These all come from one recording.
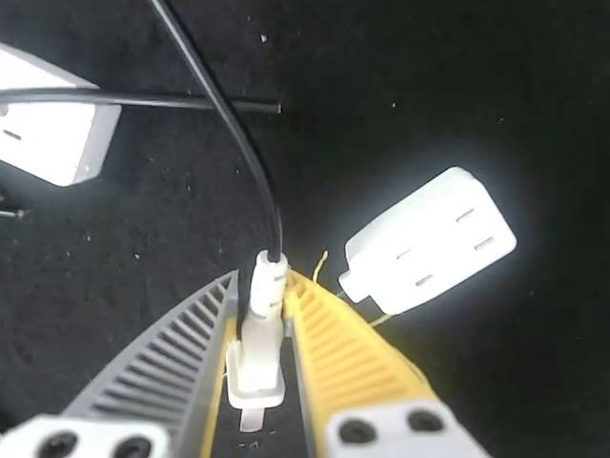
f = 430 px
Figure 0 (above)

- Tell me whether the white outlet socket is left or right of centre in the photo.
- left
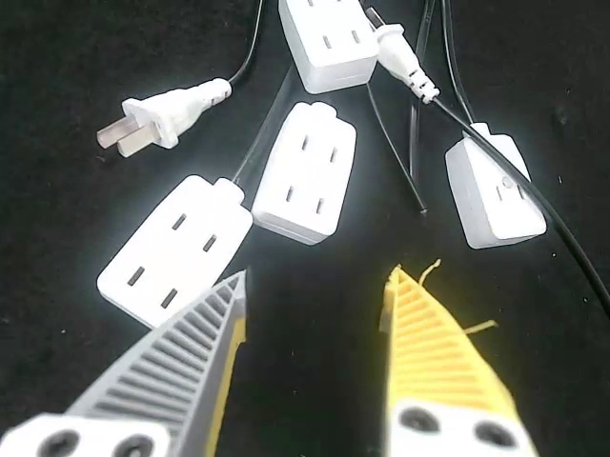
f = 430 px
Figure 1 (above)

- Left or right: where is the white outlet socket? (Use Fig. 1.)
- left
